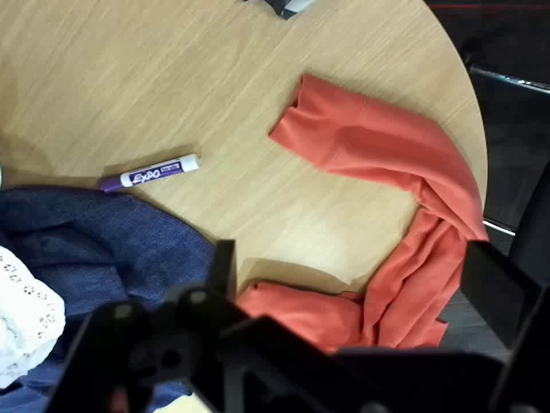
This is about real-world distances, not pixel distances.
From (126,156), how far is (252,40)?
0.638 feet

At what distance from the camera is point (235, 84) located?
455 millimetres

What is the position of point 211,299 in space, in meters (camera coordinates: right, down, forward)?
(-0.017, 0.025, 0.114)

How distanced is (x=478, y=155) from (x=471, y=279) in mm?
451

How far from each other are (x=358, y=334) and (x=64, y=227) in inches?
17.61

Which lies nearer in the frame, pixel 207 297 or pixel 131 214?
pixel 207 297

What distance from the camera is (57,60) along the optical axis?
418 millimetres

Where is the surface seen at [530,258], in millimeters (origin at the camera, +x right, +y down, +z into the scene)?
(651, 133, 1083)

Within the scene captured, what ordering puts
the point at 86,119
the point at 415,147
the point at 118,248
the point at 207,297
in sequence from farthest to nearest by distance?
the point at 118,248 > the point at 415,147 > the point at 86,119 > the point at 207,297

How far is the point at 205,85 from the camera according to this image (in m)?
0.45

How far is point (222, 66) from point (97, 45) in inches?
4.89

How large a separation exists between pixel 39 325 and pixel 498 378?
1.773 feet

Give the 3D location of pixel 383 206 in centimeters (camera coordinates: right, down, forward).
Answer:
(14.8, 0.0, 57.7)

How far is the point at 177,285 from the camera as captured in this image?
592 millimetres

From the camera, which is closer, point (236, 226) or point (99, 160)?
point (99, 160)

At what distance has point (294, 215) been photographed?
0.57m

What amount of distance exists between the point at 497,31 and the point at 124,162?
1.26m

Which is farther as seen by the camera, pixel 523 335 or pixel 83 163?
pixel 83 163

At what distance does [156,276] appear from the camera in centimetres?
58.4

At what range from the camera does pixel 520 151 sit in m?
1.48

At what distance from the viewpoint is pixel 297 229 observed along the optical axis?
581mm

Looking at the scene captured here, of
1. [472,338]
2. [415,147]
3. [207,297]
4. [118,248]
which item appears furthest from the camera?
[472,338]

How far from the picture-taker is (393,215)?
23.18 inches
